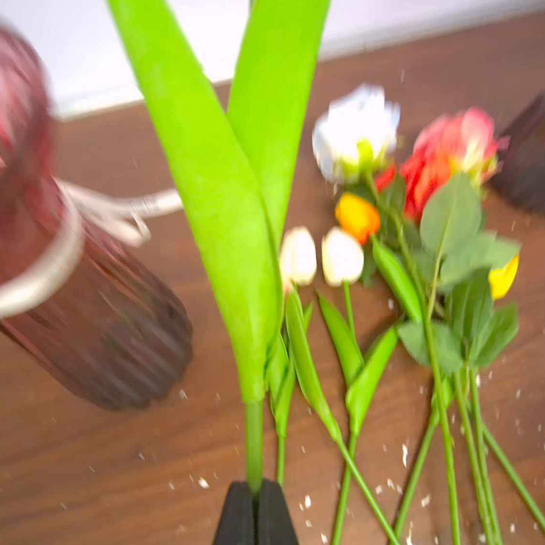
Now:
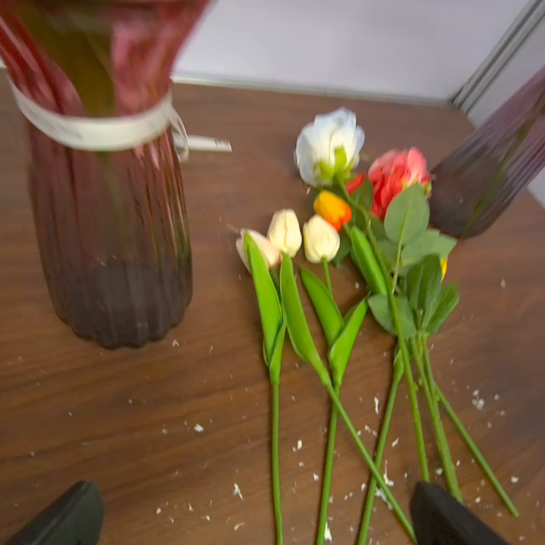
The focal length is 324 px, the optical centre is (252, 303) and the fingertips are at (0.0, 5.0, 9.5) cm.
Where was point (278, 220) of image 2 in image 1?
[287, 244]
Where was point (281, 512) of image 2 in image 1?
out of view
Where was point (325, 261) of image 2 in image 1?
[346, 285]
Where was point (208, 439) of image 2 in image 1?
[212, 494]
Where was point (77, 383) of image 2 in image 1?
[97, 440]
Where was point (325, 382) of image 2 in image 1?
[334, 438]
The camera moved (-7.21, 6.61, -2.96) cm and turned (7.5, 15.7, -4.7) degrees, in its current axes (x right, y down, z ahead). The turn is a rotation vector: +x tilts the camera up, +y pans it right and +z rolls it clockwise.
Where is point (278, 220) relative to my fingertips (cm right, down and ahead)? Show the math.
Match in image 1: (287, 244)
Lens distortion: small
With the camera's turn undone = (287, 244) rotated by (-7.5, -15.7, 4.7) degrees = (201, 286)
Parallax in x = 201 - 278 = -77 px
Pixels from centre = 201 - 252 = -51 px
Depth = (focal length · move right - pixels from centre · move ahead) / parallax = (324 · (-7.21) - (-51) · (-2.96)) / (-77) = (-2336.04 - 150.96) / (-77) = -2487 / (-77) = 32.3 cm
Right of the camera ≈ 2.6 cm
Down from the camera ≈ -7.7 cm
Offset = (right, down, depth) - fingertips = (2.6, -7.7, 32.3) - (0.0, 5.0, 9.5) = (2.6, -12.7, 22.8) cm
Between the fingers? no
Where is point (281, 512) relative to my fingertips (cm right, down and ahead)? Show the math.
Match in image 1: out of view, so can't triangulate
Estimated depth ≈ 22.7 cm
Right of the camera ≈ 2.0 cm
Down from the camera ≈ 13.6 cm
Offset = (right, down, depth) - fingertips = (2.0, 13.6, 22.7) - (0.0, 5.0, 9.5) = (2.0, 8.6, 13.2) cm
Between the fingers? no
